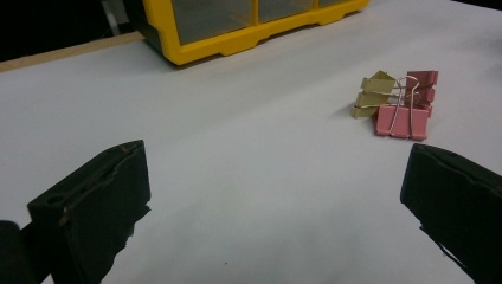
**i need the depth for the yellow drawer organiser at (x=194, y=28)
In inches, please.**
12.5in.

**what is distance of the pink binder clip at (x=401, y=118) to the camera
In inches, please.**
9.1in.

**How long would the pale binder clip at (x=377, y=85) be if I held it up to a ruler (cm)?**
4.5cm.

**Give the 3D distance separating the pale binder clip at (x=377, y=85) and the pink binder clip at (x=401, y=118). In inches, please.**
1.5in.

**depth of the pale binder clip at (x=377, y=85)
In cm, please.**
23.0cm.

